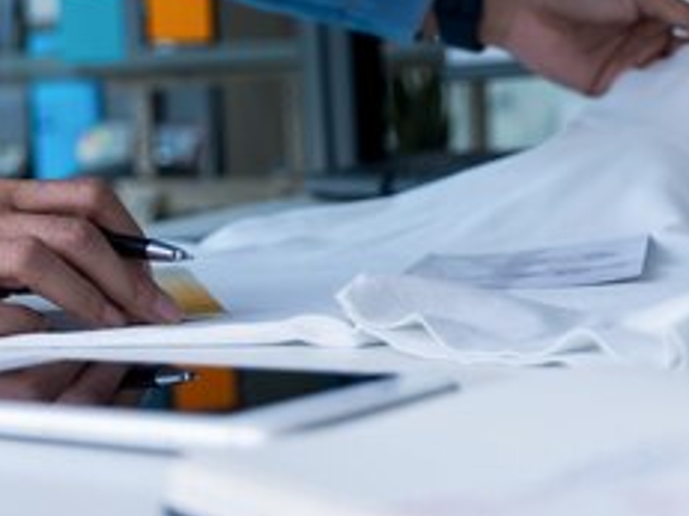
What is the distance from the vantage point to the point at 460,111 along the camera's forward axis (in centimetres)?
217

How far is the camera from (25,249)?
676 mm

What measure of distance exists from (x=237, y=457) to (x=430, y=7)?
2.85ft

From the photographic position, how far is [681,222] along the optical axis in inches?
35.2

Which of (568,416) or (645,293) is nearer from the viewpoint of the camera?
(568,416)

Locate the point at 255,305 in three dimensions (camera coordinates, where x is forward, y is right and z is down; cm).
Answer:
(78, -4, 2)

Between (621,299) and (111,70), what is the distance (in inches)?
107

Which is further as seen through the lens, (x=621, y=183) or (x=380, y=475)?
(x=621, y=183)

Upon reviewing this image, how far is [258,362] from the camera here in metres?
0.61

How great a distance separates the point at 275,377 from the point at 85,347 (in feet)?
0.57

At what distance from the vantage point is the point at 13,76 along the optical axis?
351cm

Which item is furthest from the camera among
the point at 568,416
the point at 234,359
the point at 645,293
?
the point at 645,293

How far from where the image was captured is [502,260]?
0.86 meters

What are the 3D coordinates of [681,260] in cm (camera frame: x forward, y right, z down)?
(84, 17, 0)

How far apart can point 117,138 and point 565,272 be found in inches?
138

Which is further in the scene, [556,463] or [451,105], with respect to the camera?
[451,105]

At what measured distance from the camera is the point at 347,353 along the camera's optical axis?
2.10 feet

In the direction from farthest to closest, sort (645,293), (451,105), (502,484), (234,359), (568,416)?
(451,105), (645,293), (234,359), (568,416), (502,484)

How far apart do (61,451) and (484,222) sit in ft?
1.75

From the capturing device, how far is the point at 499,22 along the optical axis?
3.95ft

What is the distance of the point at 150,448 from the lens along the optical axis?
471 mm

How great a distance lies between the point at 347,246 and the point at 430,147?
48.7 inches

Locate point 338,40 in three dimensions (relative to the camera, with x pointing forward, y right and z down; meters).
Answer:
(2.26, -0.01, -0.30)
